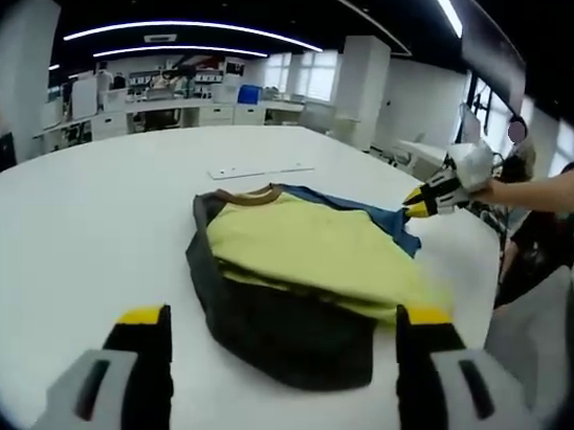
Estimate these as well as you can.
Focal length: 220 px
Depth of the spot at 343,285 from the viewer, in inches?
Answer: Approx. 8.4 inches.
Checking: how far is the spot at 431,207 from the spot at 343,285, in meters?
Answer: Approx. 0.257 meters.
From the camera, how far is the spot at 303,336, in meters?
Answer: Approx. 0.179 meters.
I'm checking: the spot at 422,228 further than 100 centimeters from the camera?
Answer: Nope.
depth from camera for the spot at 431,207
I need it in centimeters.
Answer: Approx. 34.2 centimeters.
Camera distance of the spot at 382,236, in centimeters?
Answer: Approx. 35.7 centimeters.
